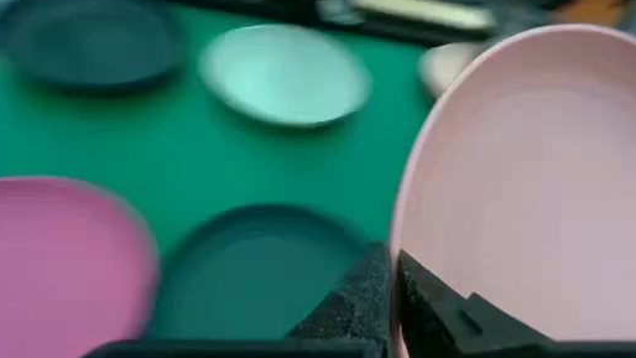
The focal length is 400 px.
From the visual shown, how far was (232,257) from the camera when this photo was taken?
1.155 ft

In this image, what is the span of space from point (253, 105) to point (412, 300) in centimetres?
41.5

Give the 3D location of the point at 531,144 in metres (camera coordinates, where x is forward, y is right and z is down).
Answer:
(0.147, 0.082, -0.013)

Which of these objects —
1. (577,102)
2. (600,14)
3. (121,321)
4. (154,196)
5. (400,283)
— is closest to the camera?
(400,283)

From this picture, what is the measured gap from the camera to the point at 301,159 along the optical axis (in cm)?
44.0

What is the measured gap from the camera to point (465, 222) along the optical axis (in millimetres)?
135

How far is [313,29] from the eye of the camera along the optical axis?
1.998 feet

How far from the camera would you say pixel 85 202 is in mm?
333

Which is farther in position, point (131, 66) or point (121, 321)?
point (131, 66)

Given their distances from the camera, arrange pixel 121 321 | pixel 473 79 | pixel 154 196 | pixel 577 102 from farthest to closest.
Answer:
pixel 154 196, pixel 121 321, pixel 577 102, pixel 473 79

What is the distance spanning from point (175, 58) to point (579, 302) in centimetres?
45.7

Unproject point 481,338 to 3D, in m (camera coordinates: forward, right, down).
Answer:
(0.056, 0.024, 0.023)

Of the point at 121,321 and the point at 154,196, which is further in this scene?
the point at 154,196

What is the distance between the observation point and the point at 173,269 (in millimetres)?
328

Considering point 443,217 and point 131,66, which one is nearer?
point 443,217

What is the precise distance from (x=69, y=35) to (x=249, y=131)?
238 mm

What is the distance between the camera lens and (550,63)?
147 millimetres

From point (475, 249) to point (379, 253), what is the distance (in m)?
0.056

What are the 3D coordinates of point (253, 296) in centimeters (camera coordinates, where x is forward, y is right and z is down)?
(33.4, -5.3, 9.8)

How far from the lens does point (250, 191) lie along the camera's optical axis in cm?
39.9

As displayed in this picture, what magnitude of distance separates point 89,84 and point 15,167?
105 mm

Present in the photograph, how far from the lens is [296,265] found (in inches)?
14.10
